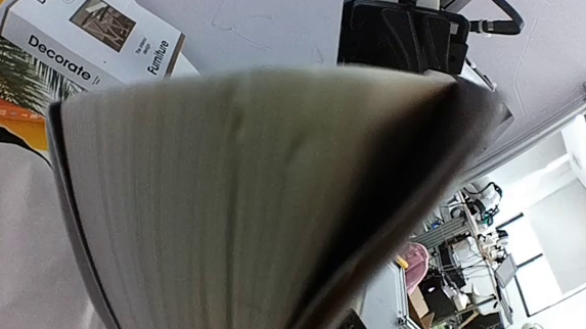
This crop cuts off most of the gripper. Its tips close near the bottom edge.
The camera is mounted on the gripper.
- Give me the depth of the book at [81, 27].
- 13.5 inches
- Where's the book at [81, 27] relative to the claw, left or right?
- left
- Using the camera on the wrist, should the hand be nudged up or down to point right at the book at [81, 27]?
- up
